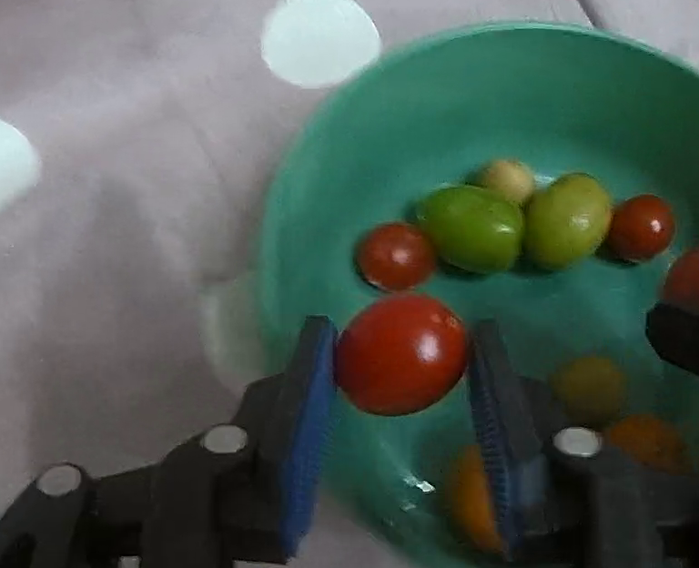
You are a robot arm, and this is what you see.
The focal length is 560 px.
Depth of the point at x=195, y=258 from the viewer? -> Around 8.2 in.
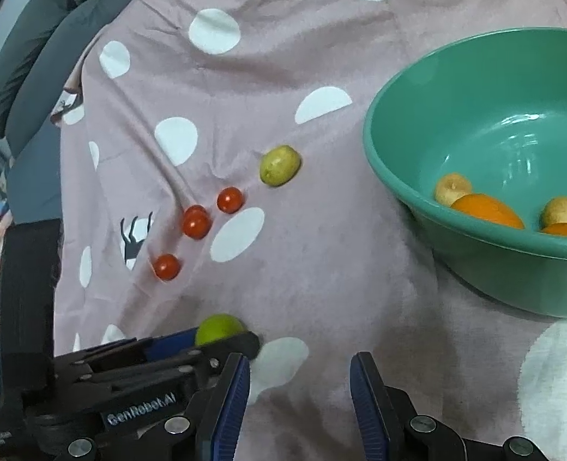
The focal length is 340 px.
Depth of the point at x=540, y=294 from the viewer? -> Around 4.0 in.
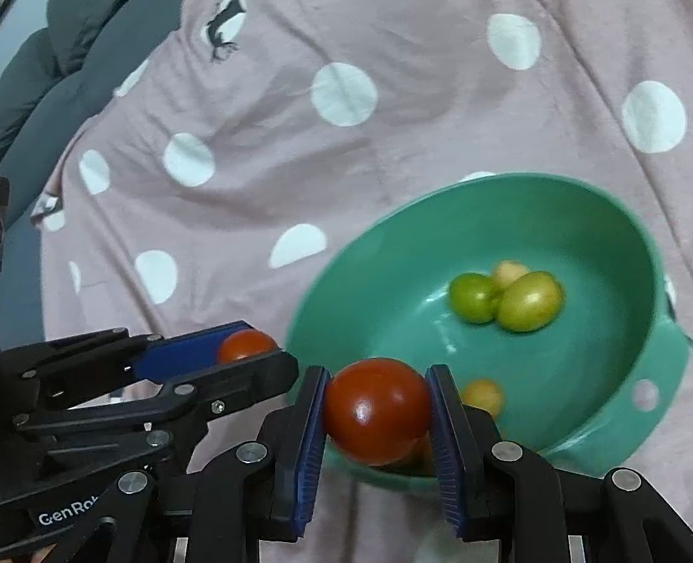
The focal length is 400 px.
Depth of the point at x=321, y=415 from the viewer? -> Around 4.1 in.
